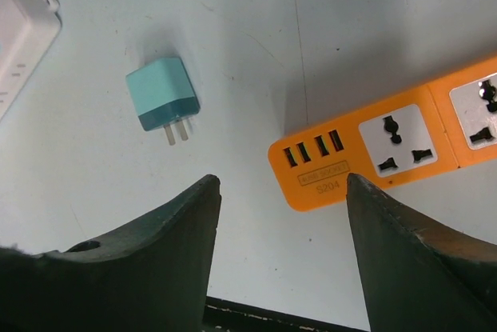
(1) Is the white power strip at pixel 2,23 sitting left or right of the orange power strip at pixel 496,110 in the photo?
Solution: left
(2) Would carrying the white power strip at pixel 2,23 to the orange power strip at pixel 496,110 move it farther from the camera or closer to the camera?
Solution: closer
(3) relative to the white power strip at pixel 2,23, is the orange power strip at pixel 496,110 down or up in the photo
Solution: down
